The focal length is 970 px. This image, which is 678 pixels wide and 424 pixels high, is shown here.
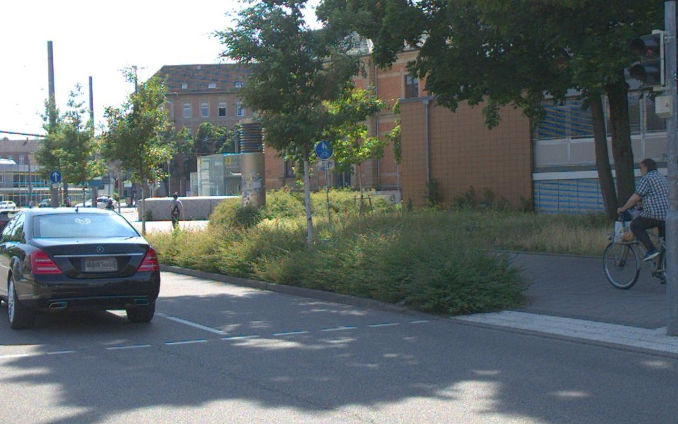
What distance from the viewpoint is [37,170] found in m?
49.5

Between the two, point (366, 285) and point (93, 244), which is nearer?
point (93, 244)

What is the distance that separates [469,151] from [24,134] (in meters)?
30.1

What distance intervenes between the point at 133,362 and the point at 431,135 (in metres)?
32.0

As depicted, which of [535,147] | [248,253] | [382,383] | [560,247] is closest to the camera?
[382,383]

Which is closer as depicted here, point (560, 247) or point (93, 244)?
point (93, 244)

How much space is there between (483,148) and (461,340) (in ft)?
93.3

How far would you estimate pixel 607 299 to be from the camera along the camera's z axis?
13766mm

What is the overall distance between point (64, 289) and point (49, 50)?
49.8 metres

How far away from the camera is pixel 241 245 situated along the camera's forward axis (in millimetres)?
20081

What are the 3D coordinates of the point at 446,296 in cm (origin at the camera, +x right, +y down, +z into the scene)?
(146, 108, 1335)

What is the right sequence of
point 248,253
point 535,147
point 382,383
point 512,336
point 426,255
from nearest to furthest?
point 382,383 → point 512,336 → point 426,255 → point 248,253 → point 535,147

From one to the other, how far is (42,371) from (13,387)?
2.81 ft

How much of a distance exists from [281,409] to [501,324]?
5.43 m

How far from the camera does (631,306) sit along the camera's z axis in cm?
1305

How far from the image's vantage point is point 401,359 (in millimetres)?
9610

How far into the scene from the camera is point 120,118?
92.7ft

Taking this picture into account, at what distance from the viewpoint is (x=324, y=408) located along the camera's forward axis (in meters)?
7.35

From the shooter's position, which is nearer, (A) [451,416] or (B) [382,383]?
(A) [451,416]

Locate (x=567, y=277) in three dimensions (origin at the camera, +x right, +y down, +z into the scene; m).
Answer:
(3.76, 1.04, 16.32)

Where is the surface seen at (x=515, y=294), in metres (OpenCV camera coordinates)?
(2.53, 1.13, 14.20)

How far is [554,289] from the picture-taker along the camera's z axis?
49.3ft

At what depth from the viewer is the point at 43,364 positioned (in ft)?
30.9
